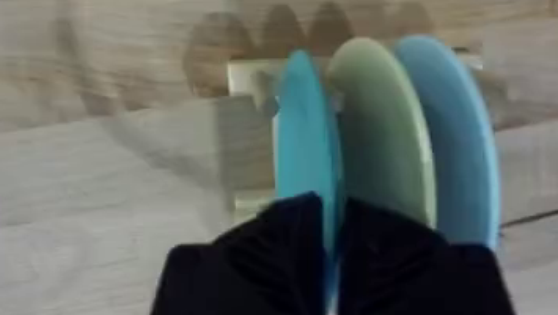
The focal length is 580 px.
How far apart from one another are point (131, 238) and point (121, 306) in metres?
0.040

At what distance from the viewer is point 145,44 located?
0.274 metres

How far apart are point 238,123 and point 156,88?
42 mm

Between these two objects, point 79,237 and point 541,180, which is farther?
point 541,180

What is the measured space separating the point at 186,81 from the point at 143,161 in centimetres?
4.5

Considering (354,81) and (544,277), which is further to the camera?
(544,277)

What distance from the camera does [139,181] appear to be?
0.963ft

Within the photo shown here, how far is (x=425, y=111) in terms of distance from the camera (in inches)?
8.55

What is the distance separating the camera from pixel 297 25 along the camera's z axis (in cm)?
28.0

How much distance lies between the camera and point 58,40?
0.885 ft

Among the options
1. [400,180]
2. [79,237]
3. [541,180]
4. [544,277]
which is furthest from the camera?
[544,277]

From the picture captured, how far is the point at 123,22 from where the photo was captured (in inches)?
10.65

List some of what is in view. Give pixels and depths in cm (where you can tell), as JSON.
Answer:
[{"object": "pale blue plate", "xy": [451, 131], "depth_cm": 21.0}, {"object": "turquoise plate", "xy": [301, 131]}, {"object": "pale yellow plate", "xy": [376, 115], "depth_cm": 21.6}]

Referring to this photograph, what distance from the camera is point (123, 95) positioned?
0.919 ft

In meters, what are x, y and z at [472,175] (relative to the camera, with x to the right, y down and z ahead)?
(0.070, 0.007, 0.203)

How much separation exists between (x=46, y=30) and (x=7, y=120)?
0.046 metres

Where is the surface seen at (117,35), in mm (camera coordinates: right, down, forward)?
(-74, -56, 272)

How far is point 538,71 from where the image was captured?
30.2cm
